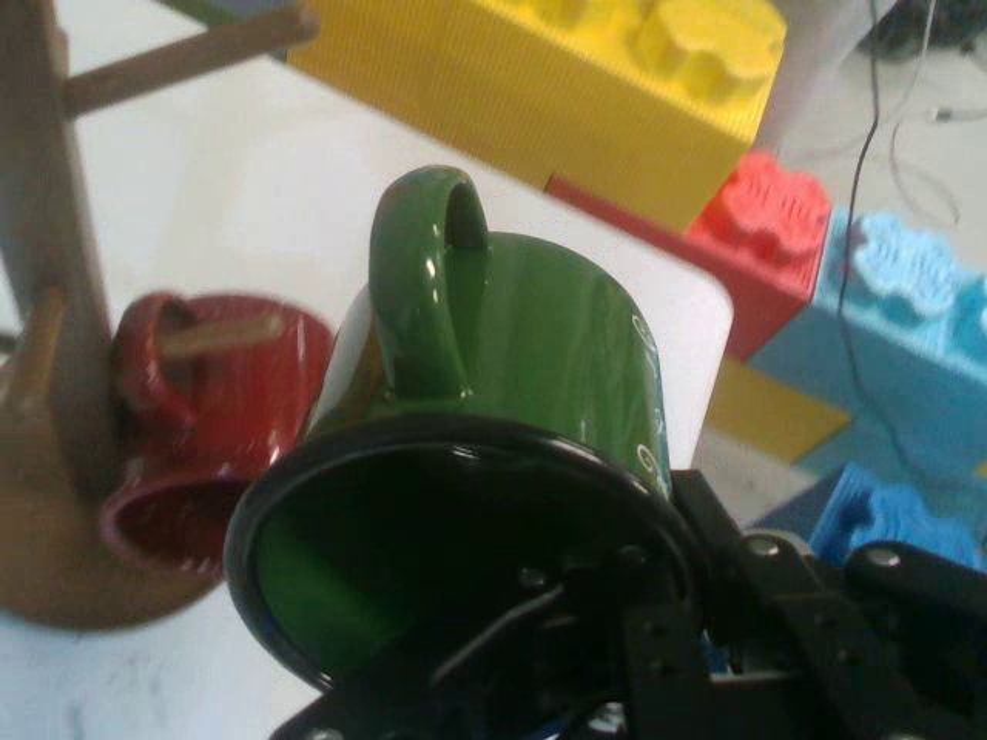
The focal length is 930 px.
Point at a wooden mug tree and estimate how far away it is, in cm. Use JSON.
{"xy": [64, 578], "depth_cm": 39.5}
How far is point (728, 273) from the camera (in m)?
1.00
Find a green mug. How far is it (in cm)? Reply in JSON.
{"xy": [529, 384], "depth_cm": 14.7}
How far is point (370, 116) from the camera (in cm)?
58.7
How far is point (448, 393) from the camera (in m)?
0.14
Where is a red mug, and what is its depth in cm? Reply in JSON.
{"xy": [218, 415], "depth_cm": 32.9}
